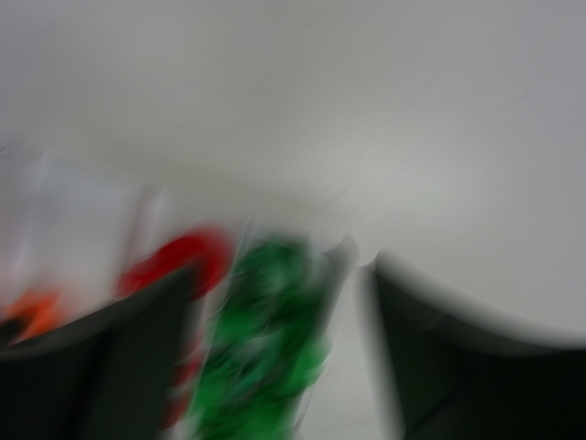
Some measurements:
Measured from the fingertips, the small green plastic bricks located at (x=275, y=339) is 13.4 cm away.
